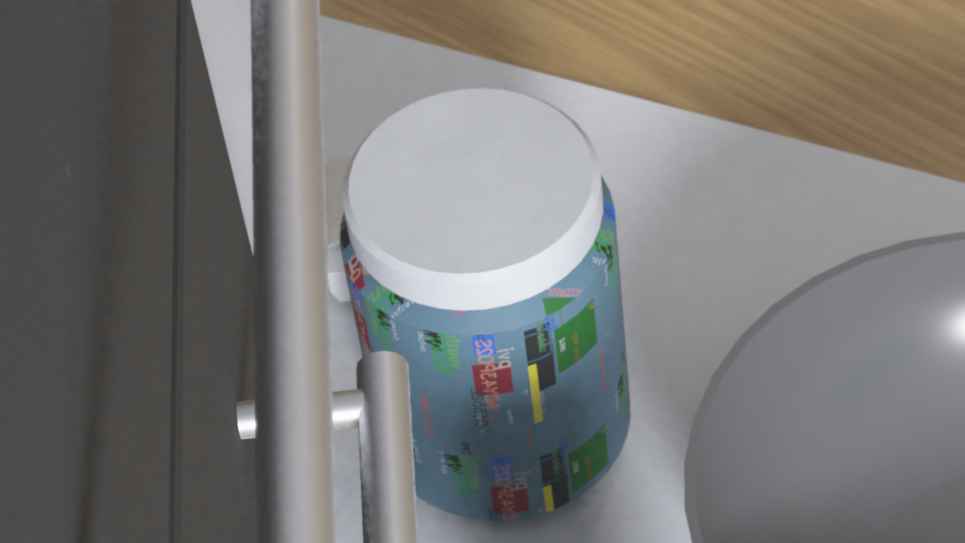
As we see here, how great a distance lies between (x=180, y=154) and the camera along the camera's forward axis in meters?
0.52

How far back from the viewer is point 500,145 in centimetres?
73.7

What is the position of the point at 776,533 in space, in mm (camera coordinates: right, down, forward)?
(84, 75, 767)

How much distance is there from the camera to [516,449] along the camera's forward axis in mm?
763

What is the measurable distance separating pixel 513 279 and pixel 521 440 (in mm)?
67

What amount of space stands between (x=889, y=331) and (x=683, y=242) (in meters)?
0.09

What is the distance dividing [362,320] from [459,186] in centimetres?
5.0

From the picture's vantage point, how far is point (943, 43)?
90.4 centimetres

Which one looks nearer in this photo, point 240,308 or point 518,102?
point 240,308

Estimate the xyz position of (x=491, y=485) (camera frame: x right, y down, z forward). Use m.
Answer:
(0.003, 0.062, 0.776)

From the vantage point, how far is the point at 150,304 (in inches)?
17.83

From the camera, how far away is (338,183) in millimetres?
861

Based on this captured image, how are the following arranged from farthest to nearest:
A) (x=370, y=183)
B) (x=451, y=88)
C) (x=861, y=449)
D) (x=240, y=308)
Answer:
(x=451, y=88), (x=861, y=449), (x=370, y=183), (x=240, y=308)

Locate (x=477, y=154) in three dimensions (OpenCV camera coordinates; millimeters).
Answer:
(-1, -32, 736)

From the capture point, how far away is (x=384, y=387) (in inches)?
21.72

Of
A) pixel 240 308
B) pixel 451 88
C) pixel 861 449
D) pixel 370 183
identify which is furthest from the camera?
pixel 451 88

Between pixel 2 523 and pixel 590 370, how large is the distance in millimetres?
443

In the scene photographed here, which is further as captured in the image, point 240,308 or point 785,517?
point 785,517

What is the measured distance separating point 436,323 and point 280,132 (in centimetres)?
32.2

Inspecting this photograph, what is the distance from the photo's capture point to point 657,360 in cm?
82.9

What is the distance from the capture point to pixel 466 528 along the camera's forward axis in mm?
797

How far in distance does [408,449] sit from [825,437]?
0.27 m
